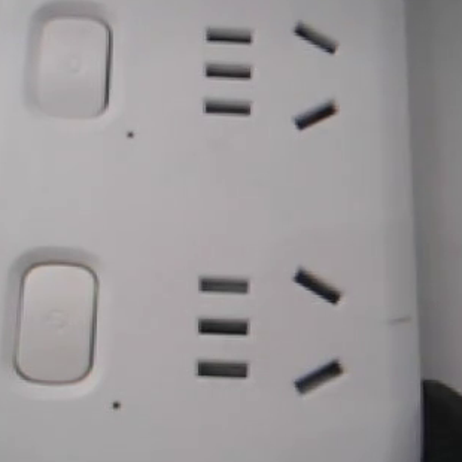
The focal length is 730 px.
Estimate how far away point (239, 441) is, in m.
0.100
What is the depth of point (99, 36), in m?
0.117
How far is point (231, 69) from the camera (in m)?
0.117
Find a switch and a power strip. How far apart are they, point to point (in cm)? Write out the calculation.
Switch: at (60, 291), depth: about 10.5 cm
Power strip: at (182, 379), depth: about 10.2 cm
Difference in the image plane: about 2.1 cm
Depth difference = 10.5 - 10.2 = 0.3 cm
Distance = sqrt(difference in the image plane^2 + depth difference^2) = sqrt(2.1^2 + 0.3^2) = 2.1 cm
